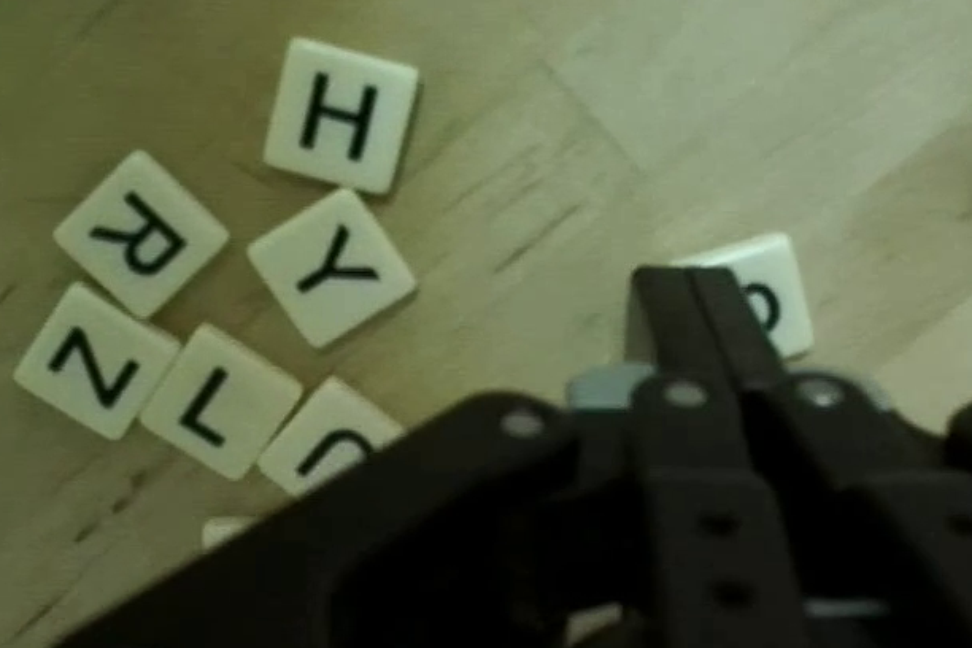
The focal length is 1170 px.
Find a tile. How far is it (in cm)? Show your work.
Location: (145, 237)
Endpoints: (96, 190), (186, 281)
Apparent size = √((186 − 96)² + (281 − 190)²) = 128 px
Actual size ≈ 1.8 cm
Depth = focal length × actual size / apparent size = 1170 × 1.8 / 128 = 16.5 cm
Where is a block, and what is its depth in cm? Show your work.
Location: (350, 91)
Endpoints: (274, 100), (405, 133)
Apparent size = √((405 − 274)² + (133 − 100)²) = 135 px
Actual size ≈ 1.9 cm
Depth = focal length × actual size / apparent size = 1170 × 1.9 / 135 = 16.5 cm
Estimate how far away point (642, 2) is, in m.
0.165
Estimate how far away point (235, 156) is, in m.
0.171
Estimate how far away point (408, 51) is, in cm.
16.7
